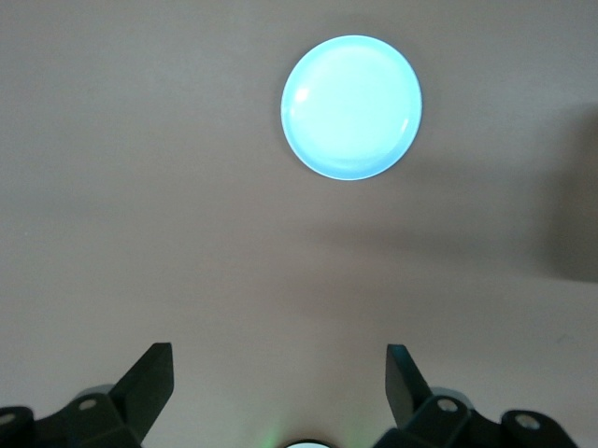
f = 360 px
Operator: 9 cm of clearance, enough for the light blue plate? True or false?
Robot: False.
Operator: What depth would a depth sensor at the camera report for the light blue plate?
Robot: About 49.5 cm from the camera.
